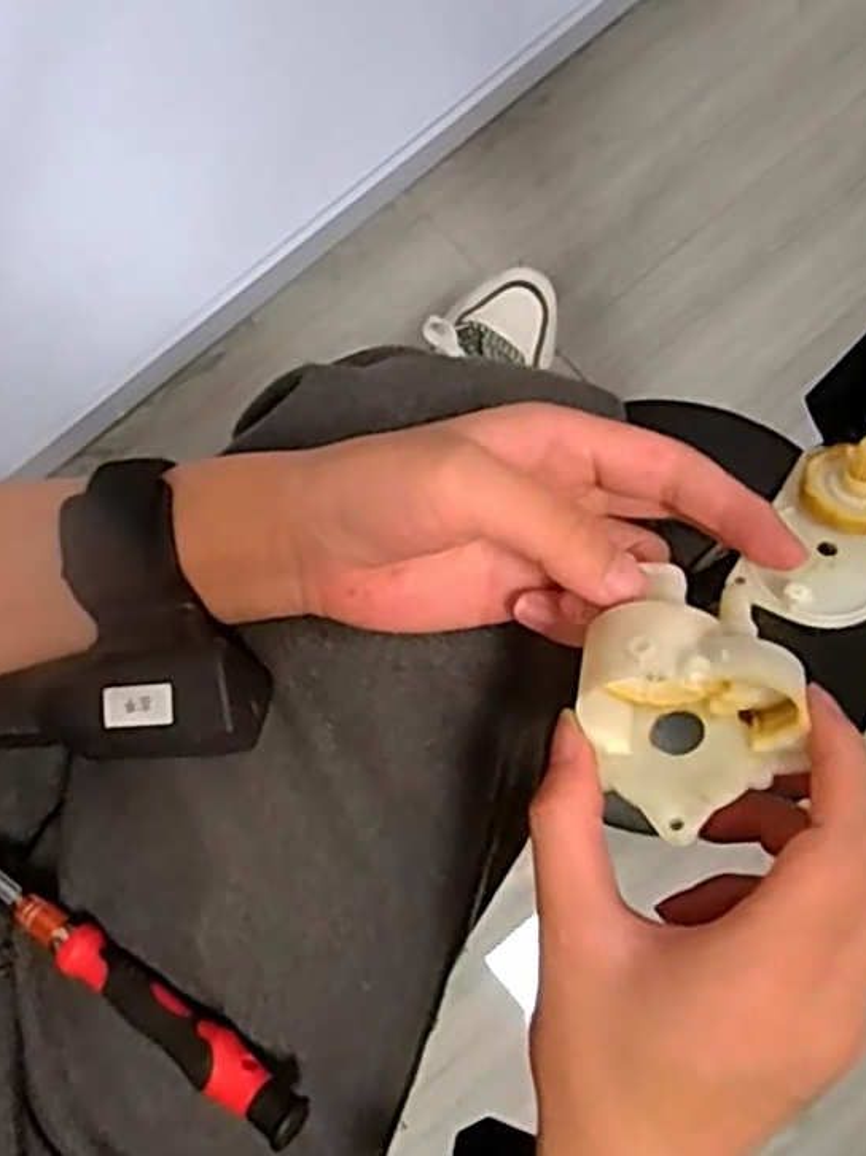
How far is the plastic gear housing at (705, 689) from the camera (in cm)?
27.5
